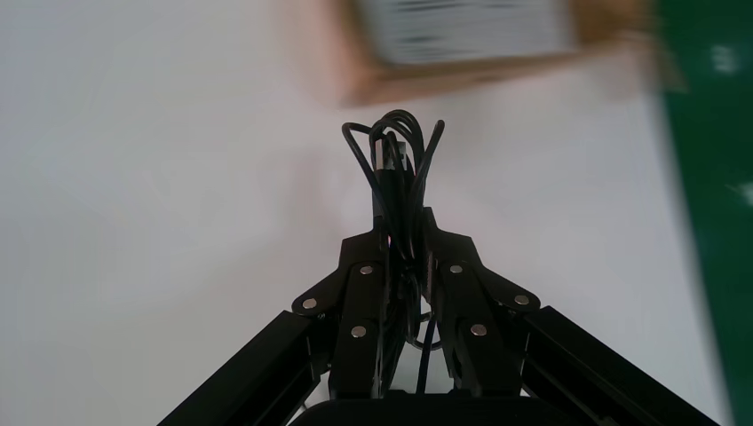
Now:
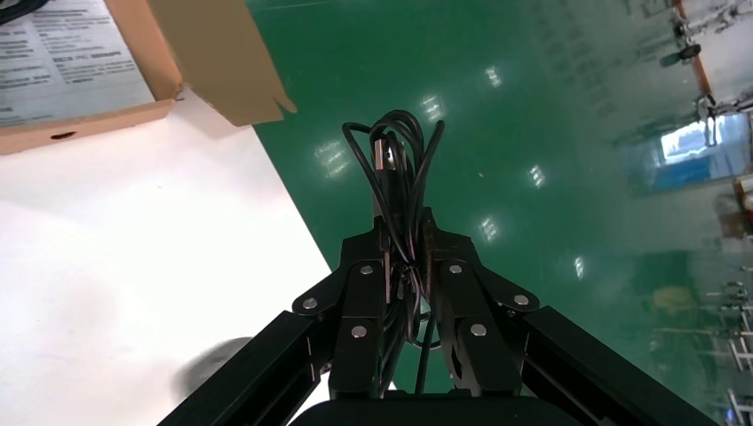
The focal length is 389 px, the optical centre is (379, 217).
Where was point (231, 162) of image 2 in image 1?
[628, 137]
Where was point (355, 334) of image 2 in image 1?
on the gripper
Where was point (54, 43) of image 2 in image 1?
out of view
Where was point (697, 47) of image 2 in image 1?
out of view
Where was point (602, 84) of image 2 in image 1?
out of view
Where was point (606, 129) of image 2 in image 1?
out of view
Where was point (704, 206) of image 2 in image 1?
out of view
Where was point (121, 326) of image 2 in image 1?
hidden
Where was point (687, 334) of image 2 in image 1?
out of view
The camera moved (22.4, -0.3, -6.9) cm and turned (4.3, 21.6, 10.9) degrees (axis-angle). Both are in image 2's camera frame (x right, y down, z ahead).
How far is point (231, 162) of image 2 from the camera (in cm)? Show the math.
In image 1: (628, 137)
Lens distortion: small
Without the rotation = (628, 137) rotated by (-4.3, -21.6, -10.9) degrees = (440, 150)
Shift in x = 440 - 231 = 209 px
Pixels from centre = 440 - 379 = 61 px
Depth = (focal length · move right - pixels from centre · move ahead) / shift = (389 · 22.4 - 61 · (-6.9)) / 209 = (8713.6 - (-420.9)) / 209 = 9134.5 / 209 = 43.7 cm
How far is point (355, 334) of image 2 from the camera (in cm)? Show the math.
In image 1: it moves with the camera, so can't triangulate
Depth ≈ 8.9 cm
